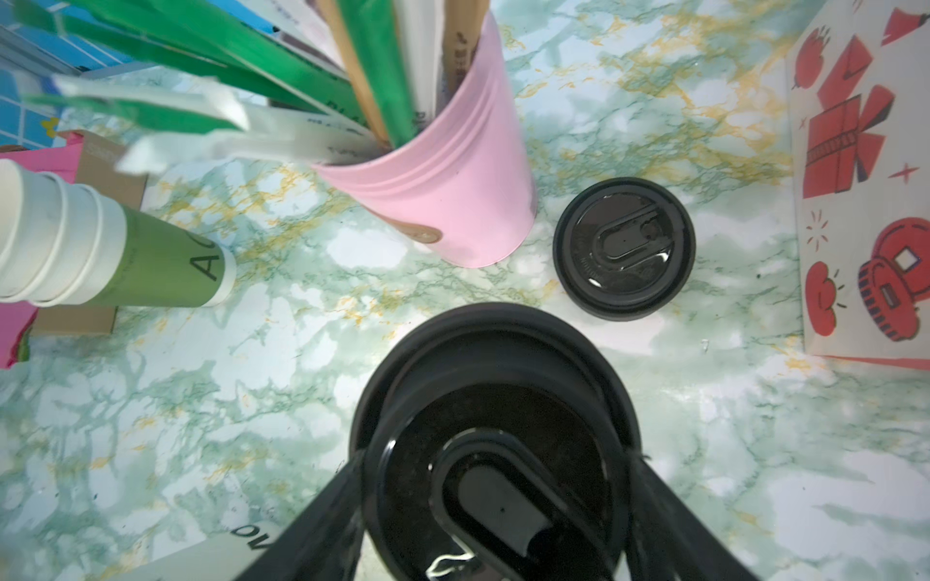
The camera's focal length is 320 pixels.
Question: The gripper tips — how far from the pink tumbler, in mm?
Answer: About 113 mm from the pink tumbler.

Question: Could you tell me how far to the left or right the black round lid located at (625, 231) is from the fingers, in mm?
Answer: Around 86 mm to the right.

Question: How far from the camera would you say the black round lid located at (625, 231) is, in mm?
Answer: It's 202 mm away.

